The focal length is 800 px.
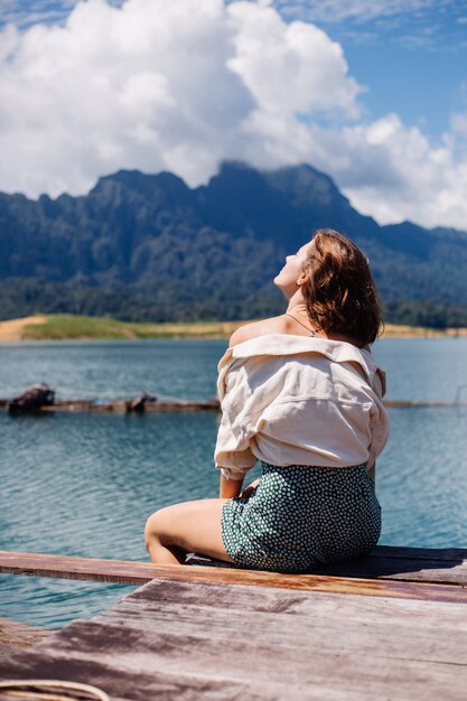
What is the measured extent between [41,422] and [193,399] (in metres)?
11.6

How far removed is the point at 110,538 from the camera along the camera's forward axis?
44.7 feet

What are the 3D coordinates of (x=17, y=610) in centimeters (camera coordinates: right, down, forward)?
(-261, 314, 965)

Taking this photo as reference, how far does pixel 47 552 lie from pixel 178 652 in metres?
10.7

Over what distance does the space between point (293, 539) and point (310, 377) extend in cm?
76

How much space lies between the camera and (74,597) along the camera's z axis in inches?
403

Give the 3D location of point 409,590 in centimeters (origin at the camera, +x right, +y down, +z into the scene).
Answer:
(75, 102, 339)

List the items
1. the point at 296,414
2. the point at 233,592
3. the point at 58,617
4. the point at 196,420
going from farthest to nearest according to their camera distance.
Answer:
the point at 196,420 → the point at 58,617 → the point at 296,414 → the point at 233,592

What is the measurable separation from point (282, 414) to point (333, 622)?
1153mm

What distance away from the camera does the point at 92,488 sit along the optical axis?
18.5m

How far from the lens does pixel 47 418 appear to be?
36438mm

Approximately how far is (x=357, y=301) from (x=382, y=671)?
2.03 m

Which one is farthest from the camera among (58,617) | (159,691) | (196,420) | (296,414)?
(196,420)

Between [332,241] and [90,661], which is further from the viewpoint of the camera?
[332,241]

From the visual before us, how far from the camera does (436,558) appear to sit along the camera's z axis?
406 cm

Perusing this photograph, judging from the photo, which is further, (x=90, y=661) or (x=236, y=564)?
(x=236, y=564)

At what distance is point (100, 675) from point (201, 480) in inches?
706

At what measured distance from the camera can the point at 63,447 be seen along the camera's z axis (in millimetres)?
26281

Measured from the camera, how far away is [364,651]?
247cm

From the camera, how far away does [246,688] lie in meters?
2.19

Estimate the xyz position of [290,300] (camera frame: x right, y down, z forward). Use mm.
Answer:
(304, -266, 4262)

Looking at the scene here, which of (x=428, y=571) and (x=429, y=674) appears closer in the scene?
(x=429, y=674)

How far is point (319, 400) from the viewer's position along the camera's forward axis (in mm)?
3734
